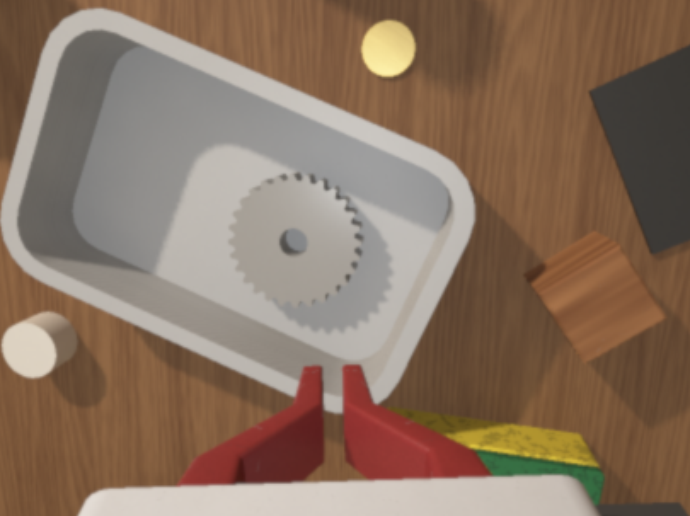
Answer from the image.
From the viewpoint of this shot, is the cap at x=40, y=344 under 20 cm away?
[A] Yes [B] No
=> [B] No
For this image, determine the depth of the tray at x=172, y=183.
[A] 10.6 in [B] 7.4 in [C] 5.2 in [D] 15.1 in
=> [A] 10.6 in
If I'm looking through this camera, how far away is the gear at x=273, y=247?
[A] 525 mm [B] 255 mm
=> [B] 255 mm
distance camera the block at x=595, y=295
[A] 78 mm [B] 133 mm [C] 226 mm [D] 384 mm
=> [C] 226 mm
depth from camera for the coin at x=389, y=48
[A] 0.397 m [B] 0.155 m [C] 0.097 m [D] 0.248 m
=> [D] 0.248 m
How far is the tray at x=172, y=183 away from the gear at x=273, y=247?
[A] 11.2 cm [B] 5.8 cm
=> [B] 5.8 cm
